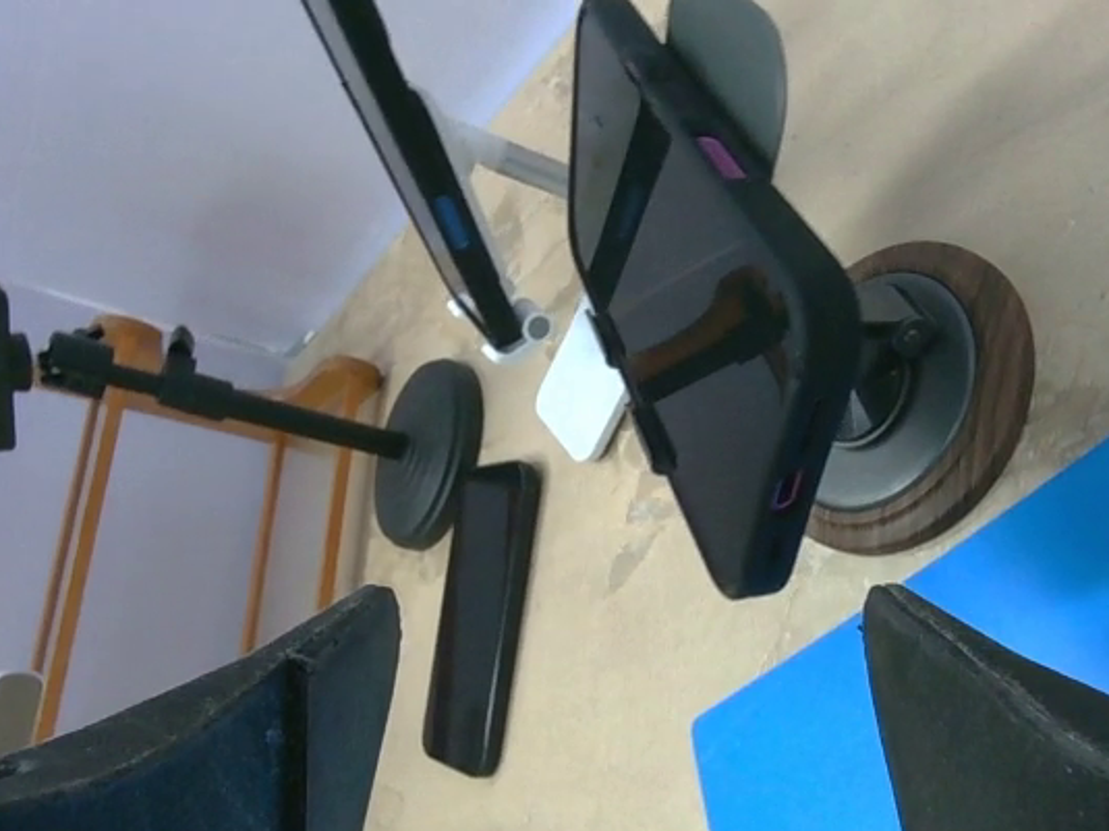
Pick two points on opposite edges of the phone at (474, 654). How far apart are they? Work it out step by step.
Physical size ≈ 14.6 cm
Opposite edges: (457, 769), (505, 462)
Size in the image = √((505 − 457)² + (769 − 462)²) = 311 px
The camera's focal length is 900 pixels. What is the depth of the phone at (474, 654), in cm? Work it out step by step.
Distance from the camera = focal length × physical size ÷ size in the image = 900 × 14.6 ÷ 311 = 42.3 cm
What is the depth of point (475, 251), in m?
0.311
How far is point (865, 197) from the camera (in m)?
0.292
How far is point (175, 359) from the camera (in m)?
0.444
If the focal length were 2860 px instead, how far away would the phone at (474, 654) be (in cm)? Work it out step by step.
Distance from the camera = focal length × physical size ÷ size in the image = 2860 × 14.6 ÷ 311 = 134.3 cm
